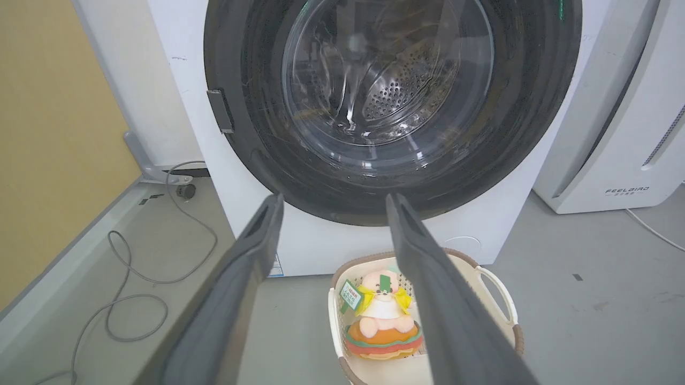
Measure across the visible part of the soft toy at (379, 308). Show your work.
Actual span ~ 15.6 cm
Edge pixels: (374, 272), (387, 358)
Apparent span = sqrt((387 - 374)**2 + (358 - 272)**2) = 87 px
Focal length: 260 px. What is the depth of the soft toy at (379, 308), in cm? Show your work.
Depth = focal length * actual span / apparent span = 260 * 15.6 / 87 = 46.6 cm
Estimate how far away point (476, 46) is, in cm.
36.5
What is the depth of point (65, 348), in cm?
56.1
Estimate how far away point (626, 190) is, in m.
0.73
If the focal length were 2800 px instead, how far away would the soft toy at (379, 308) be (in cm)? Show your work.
Depth = focal length * actual span / apparent span = 2800 * 15.6 / 87 = 502.1 cm
